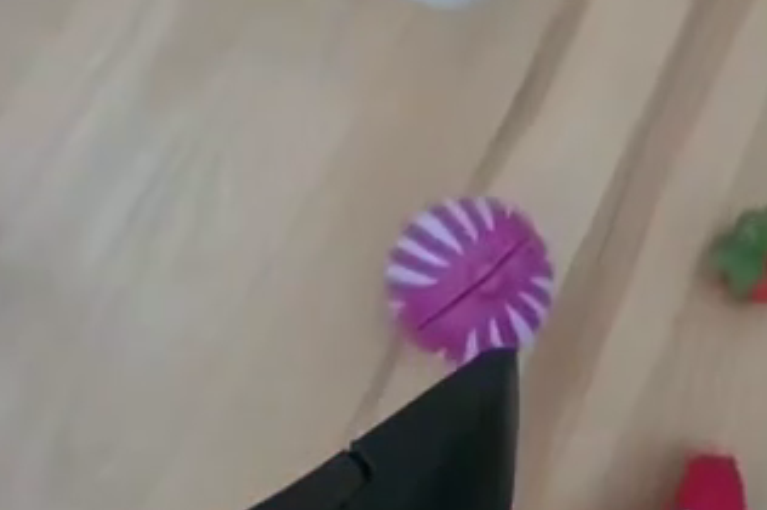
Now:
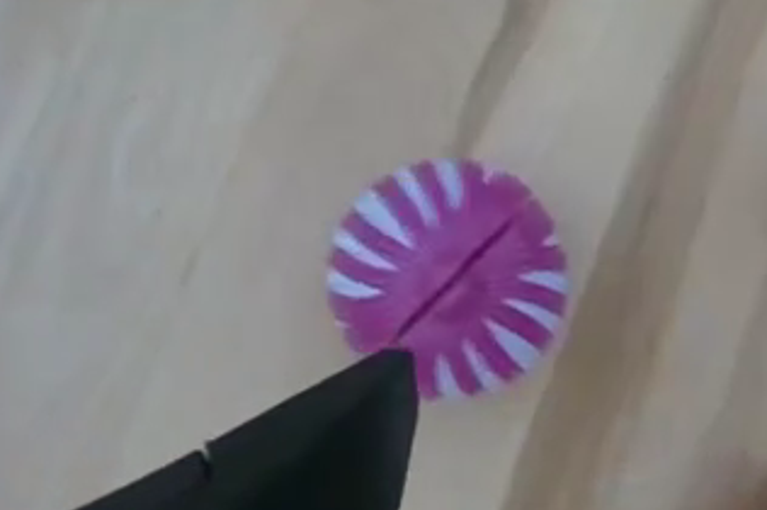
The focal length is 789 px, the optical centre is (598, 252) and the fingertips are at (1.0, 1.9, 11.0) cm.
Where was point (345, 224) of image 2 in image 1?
[408, 233]
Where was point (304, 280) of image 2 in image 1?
[365, 272]
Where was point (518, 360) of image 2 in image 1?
[519, 335]
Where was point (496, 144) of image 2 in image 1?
[502, 190]
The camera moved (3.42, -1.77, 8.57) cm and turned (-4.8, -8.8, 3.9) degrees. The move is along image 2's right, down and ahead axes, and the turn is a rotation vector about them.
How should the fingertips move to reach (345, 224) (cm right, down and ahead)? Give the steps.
Match in image 1: (408, 233)
Lens distortion: small
Without the rotation = (408, 233) rotated by (4.8, 8.8, -3.9) degrees = (529, 176)
Shift in x = 529 - 345 = 184 px
Pixels from centre = 529 - 598 = -69 px
Depth = (focal length × move right - pixels from centre × move ahead) / shift = (789 × 3.42 - (-69) × 8.57) / 184 = (2698.38 - (-591.33)) / 184 = 3289.71 / 184 = 17.9 cm
Right of the camera = (x - centre x) × depth / focal length = (345 - 598) × 17.9 / 789 = -5.7 cm
Down from the camera = (y - centre y) × depth / focal length = (224 - 252) × 17.9 / 789 = -0.6 cm
Offset = (right, down, depth) - fingertips = (-5.7, -0.6, 17.9) - (1.0, 1.9, 11.0) = (-6.7, -2.5, 6.9) cm
Would closing now pinch that exact spot? no
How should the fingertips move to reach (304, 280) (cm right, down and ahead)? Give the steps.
Match in image 1: (365, 272)
Lens distortion: small
Without the rotation = (365, 272) rotated by (4.8, 8.8, -3.9) degrees = (491, 217)
Shift in x = 491 - 304 = 187 px
Pixels from centre = 491 - 598 = -107 px
Depth = (focal length × move right - pixels from centre × move ahead) / shift = (789 × 3.42 - (-107) × 8.57) / 187 = (2698.38 - (-916.99)) / 187 = 3615.37 / 187 = 19.3 cm
Right of the camera = (x - centre x) × depth / focal length = (304 - 598) × 19.3 / 789 = -7.2 cm
Down from the camera = (y - centre y) × depth / focal length = (280 - 252) × 19.3 / 789 = 0.7 cm
Offset = (right, down, depth) - fingertips = (-7.2, 0.7, 19.3) - (1.0, 1.9, 11.0) = (-8.2, -1.2, 8.3) cm
Would closing now pinch that exact spot? no
